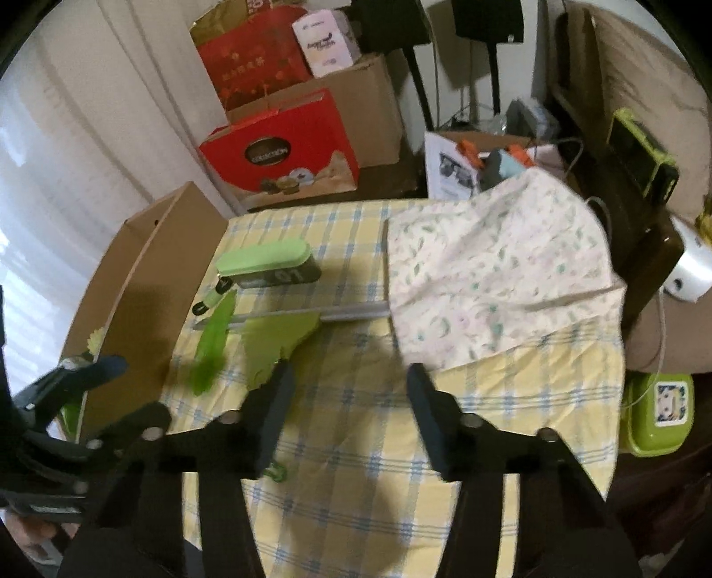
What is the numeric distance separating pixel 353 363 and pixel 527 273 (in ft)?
0.499

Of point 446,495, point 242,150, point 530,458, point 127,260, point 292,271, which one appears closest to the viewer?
point 530,458

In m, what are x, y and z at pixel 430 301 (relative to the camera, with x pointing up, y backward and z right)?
(-0.005, -0.190, 0.058)

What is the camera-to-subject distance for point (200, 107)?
473mm

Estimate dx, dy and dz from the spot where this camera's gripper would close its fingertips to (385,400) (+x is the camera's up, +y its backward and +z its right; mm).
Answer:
(-39, -51, 24)

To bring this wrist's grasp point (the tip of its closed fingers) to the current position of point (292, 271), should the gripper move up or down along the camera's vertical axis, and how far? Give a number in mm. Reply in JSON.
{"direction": "up", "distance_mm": 57}

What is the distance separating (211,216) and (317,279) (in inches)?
7.41

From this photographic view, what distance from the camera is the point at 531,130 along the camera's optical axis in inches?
21.18

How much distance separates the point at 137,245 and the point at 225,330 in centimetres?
32.7

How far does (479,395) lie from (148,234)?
53.4cm

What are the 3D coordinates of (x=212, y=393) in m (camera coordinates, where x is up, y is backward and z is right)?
(-0.094, -0.223, -0.130)

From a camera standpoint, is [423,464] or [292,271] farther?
[292,271]

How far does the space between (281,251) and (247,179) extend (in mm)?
469

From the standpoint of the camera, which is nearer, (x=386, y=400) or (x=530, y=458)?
(x=530, y=458)

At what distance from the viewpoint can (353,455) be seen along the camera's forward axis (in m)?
0.166

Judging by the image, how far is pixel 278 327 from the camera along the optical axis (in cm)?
21.7

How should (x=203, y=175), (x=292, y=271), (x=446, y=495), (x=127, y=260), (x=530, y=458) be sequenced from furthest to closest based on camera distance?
(x=203, y=175) > (x=127, y=260) > (x=292, y=271) > (x=446, y=495) > (x=530, y=458)

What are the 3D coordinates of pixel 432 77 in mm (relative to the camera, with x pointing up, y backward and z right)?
(715, -656, 273)

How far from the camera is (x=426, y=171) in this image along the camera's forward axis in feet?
1.564

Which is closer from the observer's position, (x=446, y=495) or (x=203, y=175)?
(x=446, y=495)

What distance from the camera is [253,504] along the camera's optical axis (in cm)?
15.7

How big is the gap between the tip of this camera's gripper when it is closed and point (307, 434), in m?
0.092

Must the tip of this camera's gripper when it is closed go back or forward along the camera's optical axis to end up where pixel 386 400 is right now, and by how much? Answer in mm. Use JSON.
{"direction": "forward", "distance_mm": 51}

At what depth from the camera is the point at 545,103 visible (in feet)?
1.749

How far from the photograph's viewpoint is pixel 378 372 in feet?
0.634

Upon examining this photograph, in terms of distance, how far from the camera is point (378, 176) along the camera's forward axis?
0.604 m

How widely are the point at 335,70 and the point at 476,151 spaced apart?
35.6 centimetres
